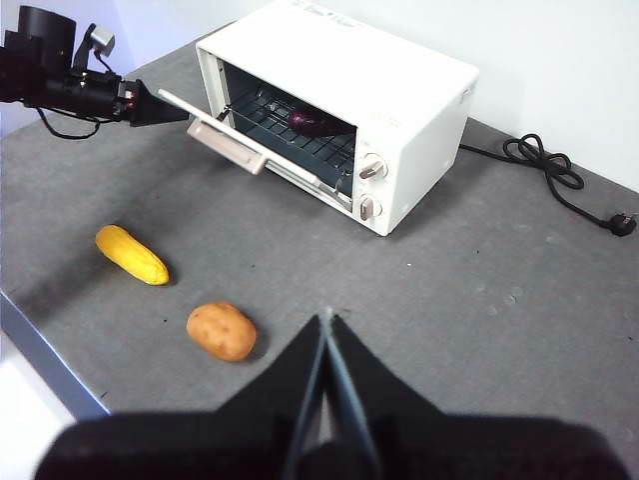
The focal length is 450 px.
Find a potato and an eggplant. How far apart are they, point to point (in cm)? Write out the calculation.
Potato: pixel (216, 325), depth ≈ 54.8 cm
Eggplant: pixel (312, 122), depth ≈ 69.2 cm
Offset across the image ≈ 30.5 cm
Depth offset = 69.2 - 54.8 = 14.4 cm
Distance = √(offset across the image² + depth offset²) = √(30.5² + 14.4²) = 33.7 cm
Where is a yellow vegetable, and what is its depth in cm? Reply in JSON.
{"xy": [114, 240], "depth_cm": 64.7}
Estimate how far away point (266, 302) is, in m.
0.629
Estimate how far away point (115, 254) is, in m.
0.639
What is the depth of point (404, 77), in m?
0.611
